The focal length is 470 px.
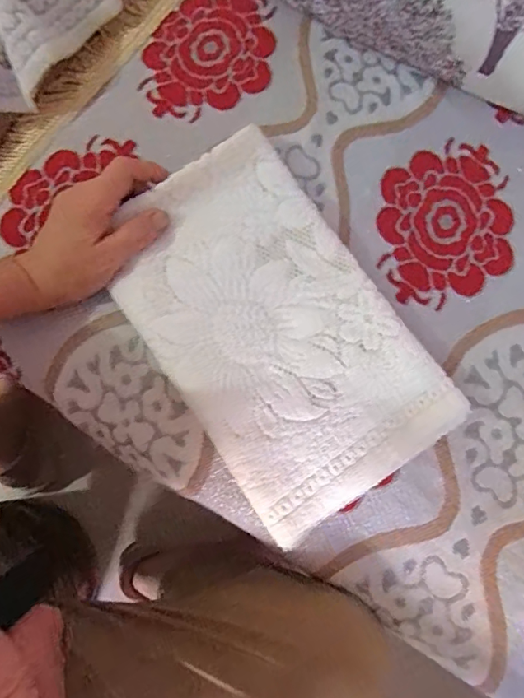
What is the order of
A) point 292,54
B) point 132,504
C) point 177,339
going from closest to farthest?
point 177,339 → point 292,54 → point 132,504

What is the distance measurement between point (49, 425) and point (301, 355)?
1.778ft

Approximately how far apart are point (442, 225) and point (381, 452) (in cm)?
22.3

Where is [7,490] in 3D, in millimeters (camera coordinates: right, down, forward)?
(-396, 220, 728)

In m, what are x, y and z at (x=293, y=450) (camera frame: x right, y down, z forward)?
(0.025, 0.080, 0.368)

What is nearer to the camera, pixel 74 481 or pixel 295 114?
pixel 295 114

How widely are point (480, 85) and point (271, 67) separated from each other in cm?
20.0

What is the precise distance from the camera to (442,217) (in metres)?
0.44

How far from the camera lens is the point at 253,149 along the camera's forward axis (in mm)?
407

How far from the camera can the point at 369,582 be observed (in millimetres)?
384

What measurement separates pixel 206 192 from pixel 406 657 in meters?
0.96

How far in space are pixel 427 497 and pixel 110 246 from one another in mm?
327

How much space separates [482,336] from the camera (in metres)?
0.41

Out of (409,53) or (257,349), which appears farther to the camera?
(409,53)

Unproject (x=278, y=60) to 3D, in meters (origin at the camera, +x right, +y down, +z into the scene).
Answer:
(0.017, -0.290, 0.469)

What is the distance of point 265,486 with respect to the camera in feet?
1.19

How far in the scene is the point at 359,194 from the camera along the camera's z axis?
1.445 feet

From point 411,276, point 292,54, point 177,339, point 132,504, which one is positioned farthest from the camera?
point 132,504

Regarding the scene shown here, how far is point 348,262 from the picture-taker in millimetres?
399

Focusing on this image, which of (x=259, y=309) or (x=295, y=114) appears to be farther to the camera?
(x=295, y=114)

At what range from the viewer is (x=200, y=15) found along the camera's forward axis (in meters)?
0.49

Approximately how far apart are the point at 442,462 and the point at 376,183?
262 millimetres

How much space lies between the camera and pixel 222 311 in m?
0.38
